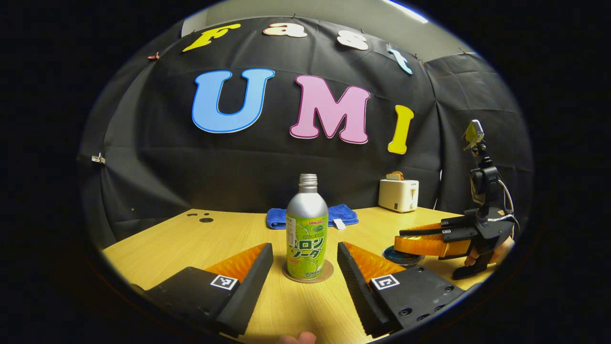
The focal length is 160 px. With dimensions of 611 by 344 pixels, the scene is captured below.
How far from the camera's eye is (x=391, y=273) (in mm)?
70

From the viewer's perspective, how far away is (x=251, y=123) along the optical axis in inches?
19.29

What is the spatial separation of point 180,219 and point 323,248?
20.72 inches

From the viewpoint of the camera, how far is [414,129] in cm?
67.3

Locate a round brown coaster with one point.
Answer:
(326, 271)

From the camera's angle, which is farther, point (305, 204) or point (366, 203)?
point (366, 203)

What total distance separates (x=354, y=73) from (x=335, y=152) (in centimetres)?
47.9

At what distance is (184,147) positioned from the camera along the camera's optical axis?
438 mm

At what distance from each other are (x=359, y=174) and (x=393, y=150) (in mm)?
250

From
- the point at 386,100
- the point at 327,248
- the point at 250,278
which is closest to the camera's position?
the point at 250,278

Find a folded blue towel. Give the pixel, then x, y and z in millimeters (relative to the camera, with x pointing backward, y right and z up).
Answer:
(342,214), at (-557, 147, -178)

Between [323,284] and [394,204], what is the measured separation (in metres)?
0.581

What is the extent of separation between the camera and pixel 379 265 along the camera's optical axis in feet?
0.278

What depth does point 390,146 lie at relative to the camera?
0.667 meters

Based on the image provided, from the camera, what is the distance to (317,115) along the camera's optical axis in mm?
553

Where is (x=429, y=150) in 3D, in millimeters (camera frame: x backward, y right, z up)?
(-701, 784, 166)

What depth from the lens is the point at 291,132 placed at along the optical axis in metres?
0.537

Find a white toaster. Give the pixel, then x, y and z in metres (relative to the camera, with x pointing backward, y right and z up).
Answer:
(397, 194), at (-0.597, 0.426, -0.108)

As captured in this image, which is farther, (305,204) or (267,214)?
(267,214)

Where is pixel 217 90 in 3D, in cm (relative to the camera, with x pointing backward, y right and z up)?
(-41.9, -33.4, 36.0)
